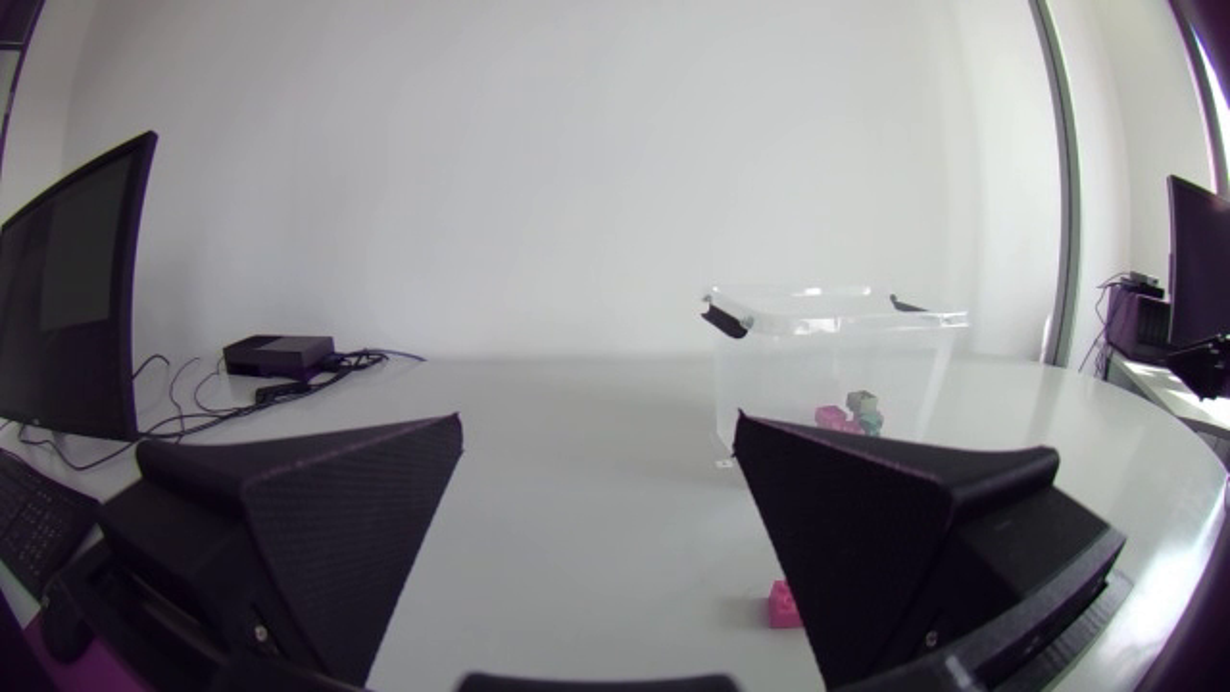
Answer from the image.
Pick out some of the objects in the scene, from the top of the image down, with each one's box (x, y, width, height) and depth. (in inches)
- clear plastic bin: [703, 286, 266, 162]; 13.5 in
- small black box: [223, 334, 111, 47]; 25.6 in
- black cable: [142, 350, 246, 90]; 29.4 in
- pink block: [815, 406, 33, 25]; 14.6 in
- pink block: [767, 581, 34, 48]; 8.3 in

